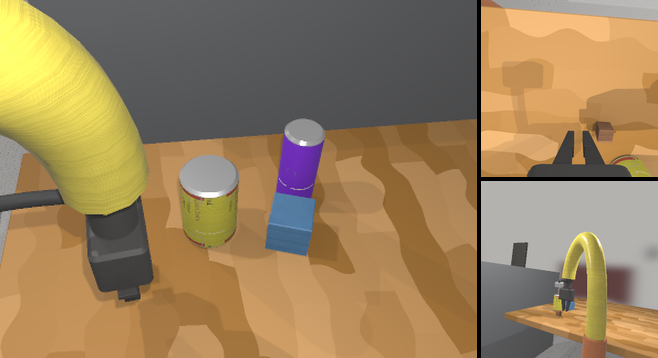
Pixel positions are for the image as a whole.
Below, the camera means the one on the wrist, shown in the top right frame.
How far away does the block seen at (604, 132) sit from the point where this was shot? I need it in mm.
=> 179 millimeters
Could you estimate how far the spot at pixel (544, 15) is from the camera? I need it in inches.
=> 6.3 inches
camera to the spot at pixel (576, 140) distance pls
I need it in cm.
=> 21.5 centimeters
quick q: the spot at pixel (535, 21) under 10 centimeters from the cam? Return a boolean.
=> false
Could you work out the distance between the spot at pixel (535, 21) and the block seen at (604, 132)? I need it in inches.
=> 7.8 inches
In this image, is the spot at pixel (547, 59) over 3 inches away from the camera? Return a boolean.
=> true
